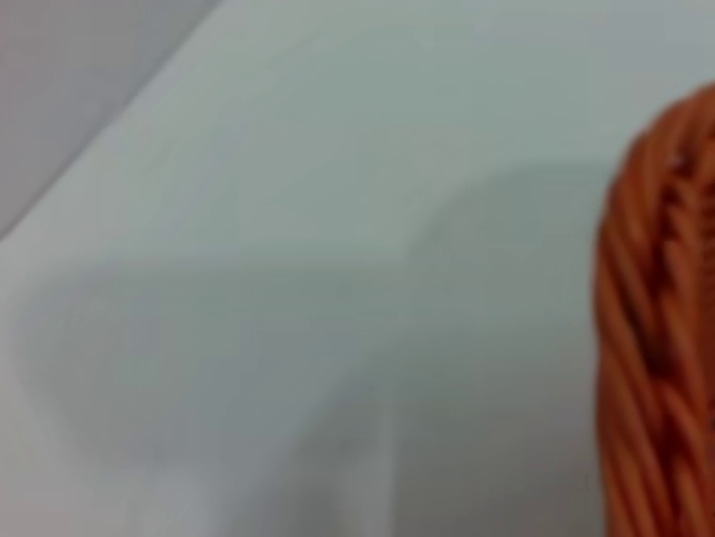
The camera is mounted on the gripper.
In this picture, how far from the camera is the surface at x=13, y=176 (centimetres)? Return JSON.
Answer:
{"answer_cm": 32}
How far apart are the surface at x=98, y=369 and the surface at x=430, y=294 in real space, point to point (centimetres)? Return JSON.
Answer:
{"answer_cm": 9}
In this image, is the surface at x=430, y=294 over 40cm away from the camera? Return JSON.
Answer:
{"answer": false}
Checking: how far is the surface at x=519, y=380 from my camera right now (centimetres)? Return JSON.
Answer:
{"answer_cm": 30}
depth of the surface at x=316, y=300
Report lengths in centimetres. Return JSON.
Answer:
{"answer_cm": 31}
